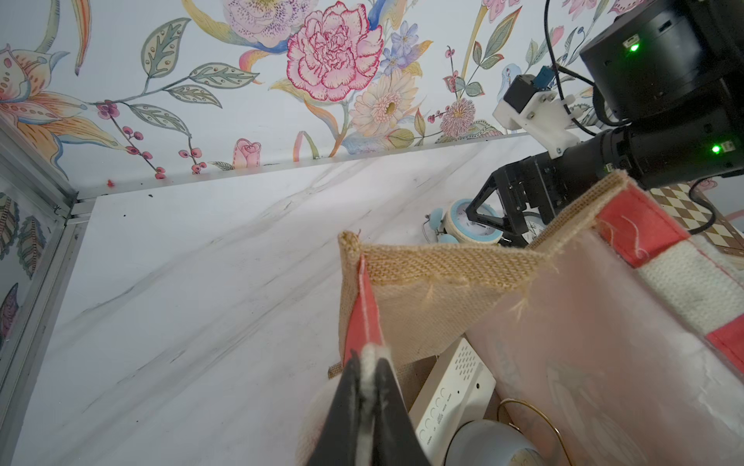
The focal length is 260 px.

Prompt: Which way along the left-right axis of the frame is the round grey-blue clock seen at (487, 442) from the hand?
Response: right

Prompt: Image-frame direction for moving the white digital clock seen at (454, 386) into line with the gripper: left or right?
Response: left

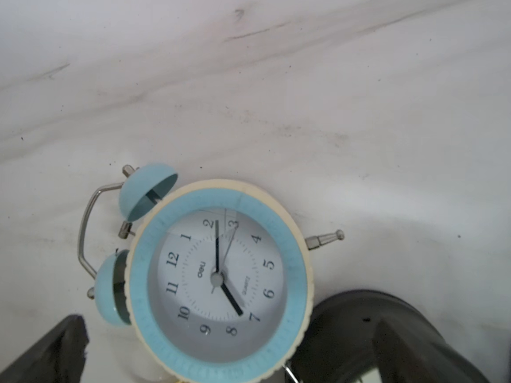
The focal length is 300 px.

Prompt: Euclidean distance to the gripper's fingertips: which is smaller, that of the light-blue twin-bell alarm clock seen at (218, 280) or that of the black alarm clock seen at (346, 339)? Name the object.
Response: the light-blue twin-bell alarm clock

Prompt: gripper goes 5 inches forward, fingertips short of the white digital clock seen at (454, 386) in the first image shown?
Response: no

